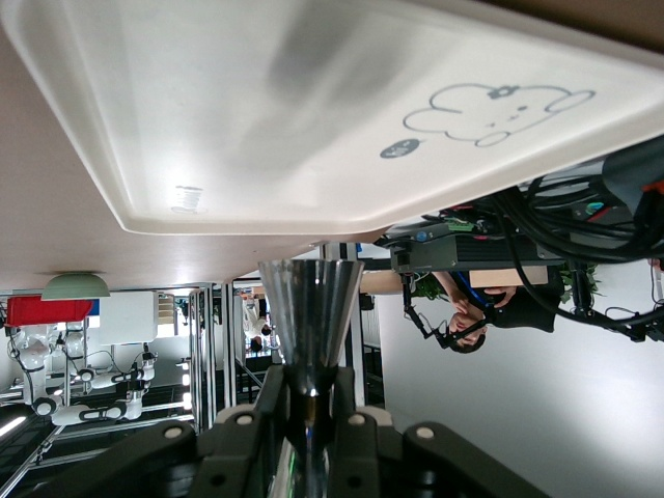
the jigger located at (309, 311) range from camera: 13.4cm
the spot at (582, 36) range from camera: 11.6cm
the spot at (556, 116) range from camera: 17.2cm
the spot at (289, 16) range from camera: 10.0cm
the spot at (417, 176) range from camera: 25.6cm
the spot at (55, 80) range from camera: 11.0cm
